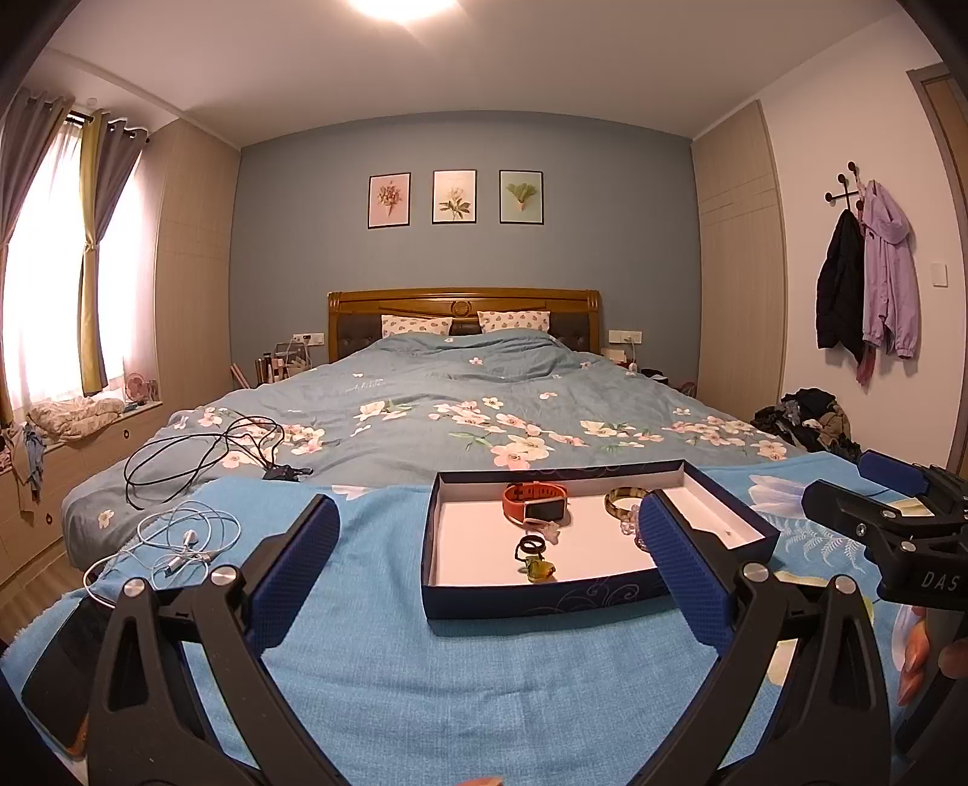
Locate the orange watch in 3D relative to the camera. Output x, y, z in inches, where the axes are x right, y down, z forward. (1.7, 4.2, 13.2)
